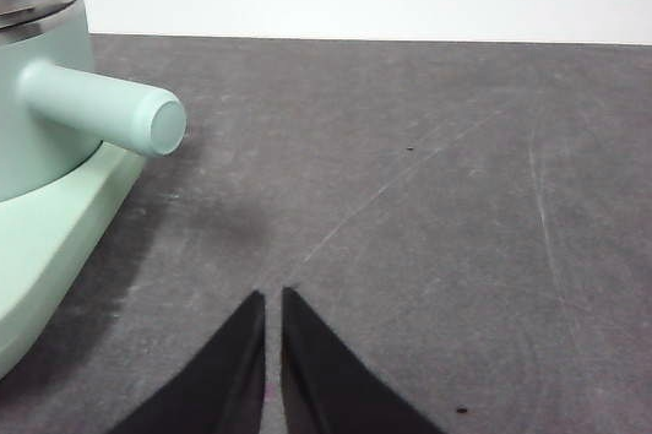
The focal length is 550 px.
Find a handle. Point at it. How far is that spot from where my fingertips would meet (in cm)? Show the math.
Where the fingertips would meet: at (275, 308), depth ≈ 12.3 cm
Handle: at (140, 117), depth ≈ 24.0 cm
Forward = object depth − fingertip depth = 24.0 − 12.3 = 11.7 cm
Right of the fingertips ≈ -5.8 cm
Down from the fingertips ≈ -5.5 cm
Straight-line distance = √(forward² + right² + down²) = √(11.7² + (-5.8)² + (-5.5)²) = 14.2 cm
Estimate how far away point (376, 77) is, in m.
0.60
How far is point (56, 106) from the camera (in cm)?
26.7
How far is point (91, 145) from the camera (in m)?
0.33
